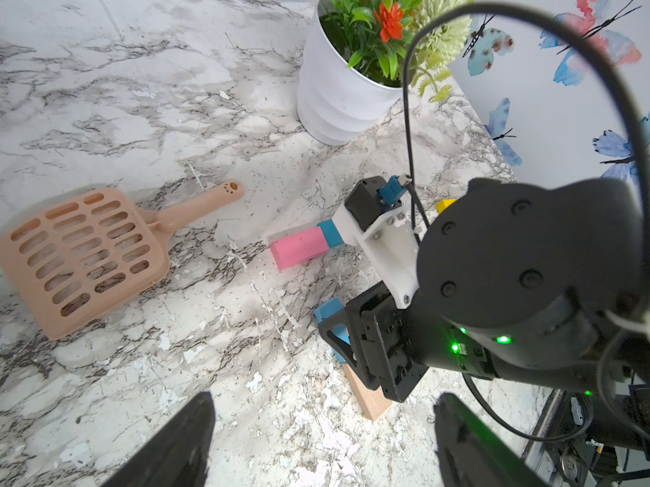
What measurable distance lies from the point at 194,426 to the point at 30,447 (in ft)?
0.677

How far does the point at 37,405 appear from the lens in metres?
0.188

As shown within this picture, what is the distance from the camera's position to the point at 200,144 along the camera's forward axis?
0.993 ft

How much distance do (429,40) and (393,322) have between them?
26.5 centimetres

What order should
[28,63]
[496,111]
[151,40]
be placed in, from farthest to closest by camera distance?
[496,111] → [151,40] → [28,63]

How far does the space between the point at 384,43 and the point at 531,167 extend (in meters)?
0.548

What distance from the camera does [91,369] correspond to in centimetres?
20.6

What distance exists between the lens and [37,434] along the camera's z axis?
184 millimetres

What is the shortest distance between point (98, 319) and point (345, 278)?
0.770 ft

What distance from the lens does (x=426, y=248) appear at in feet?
0.374

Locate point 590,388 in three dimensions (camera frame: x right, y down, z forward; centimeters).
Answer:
(11.8, 6.1, 12.1)

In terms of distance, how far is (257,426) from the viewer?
0.787 ft

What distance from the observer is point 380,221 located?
0.676ft

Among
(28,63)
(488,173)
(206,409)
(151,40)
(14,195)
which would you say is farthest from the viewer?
(488,173)

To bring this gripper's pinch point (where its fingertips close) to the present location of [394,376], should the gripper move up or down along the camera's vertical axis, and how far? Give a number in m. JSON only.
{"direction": "down", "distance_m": 0.036}

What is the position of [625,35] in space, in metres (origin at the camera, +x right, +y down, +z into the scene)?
(0.502, -0.328, 0.467)

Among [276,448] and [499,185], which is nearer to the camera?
[499,185]

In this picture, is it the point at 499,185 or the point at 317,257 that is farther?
the point at 317,257

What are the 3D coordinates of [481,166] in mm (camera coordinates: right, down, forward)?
(305, -140, 538)

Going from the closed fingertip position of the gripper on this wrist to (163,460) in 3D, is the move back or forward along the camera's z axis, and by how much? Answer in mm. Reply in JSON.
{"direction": "back", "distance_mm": 30}

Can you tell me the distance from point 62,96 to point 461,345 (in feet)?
1.291

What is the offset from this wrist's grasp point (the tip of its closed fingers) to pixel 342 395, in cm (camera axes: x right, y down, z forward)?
(1.8, 9.6, 18.5)

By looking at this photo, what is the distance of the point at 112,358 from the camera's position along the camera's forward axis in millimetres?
213

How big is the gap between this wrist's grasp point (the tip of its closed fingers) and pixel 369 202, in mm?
143

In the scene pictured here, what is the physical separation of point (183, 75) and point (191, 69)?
0.58 inches

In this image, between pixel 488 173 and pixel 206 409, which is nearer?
pixel 206 409

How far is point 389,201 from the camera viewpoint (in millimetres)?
208
